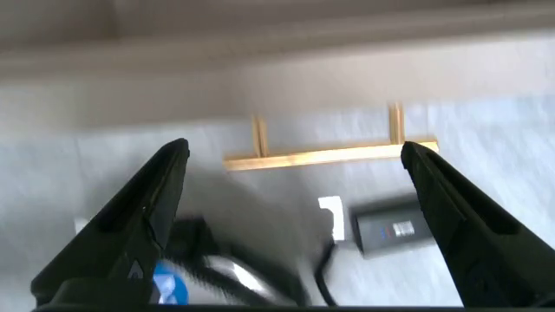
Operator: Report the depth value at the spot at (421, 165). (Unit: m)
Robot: 0.109
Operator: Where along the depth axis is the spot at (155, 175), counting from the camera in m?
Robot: 0.097
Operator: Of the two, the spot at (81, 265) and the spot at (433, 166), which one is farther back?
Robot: spot at (433, 166)
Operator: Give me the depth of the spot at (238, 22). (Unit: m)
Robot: 0.277
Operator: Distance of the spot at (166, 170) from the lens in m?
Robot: 0.100
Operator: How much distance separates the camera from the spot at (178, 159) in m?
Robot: 0.108
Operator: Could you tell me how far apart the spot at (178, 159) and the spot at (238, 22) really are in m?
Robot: 0.214
